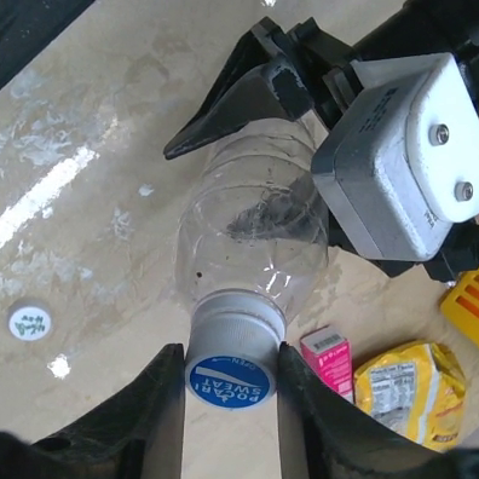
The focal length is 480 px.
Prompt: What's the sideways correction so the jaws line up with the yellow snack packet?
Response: 191 millimeters right.

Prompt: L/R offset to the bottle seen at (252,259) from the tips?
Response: 7 millimeters right.

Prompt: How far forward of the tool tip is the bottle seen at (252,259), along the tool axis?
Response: 33 millimeters.

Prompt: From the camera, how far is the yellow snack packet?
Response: 514 millimeters.

